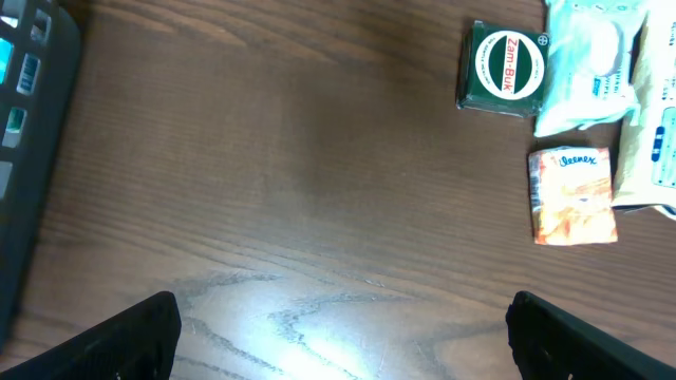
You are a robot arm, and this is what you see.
Question: When packing items in order from the camera's right side to its left side, would the gripper be packed after the black barcode near (32, 62)?
Answer: no

Question: If one arm comes in from the left edge of the photo and another from the right, which arm is farther from the green tin near (503, 64), right or left?
Answer: left

